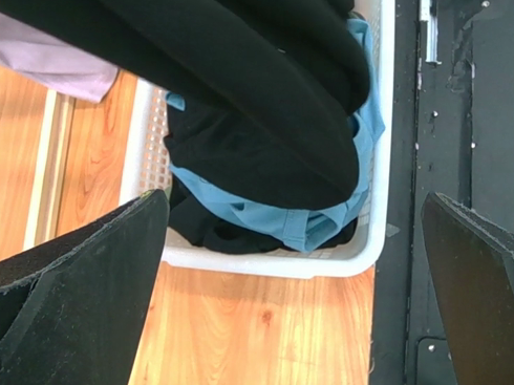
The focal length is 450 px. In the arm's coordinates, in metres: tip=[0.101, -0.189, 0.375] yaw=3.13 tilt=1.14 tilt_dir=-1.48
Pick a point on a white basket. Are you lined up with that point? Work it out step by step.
White basket: pixel (341, 260)
Where the gripper would land if lowered straight down: (359, 245)
Offset right in the image ≈ -0.016 m
Offset up in the image ≈ -0.013 m
Image right, in the arm's axes = (cos(yaw), sin(yaw)) = (cos(3.13), sin(3.13)) = (-1.000, 0.012)
Image up, in the arm's axes = (-sin(yaw), cos(yaw)) = (-0.012, -1.000)
Move = offset right × image right + offset up × image up = -0.016 × (-1.000, 0.012) + (-0.013) × (-0.012, -1.000) = (0.016, 0.013) m
Target = tip + move = (0.101, -0.189) + (0.016, 0.013) = (0.117, -0.176) m
Distance to move = √(0.016² + 0.013²) = 0.021 m
Lined up (within 0.02 m)? 0.021 ≥ 0.02, so no
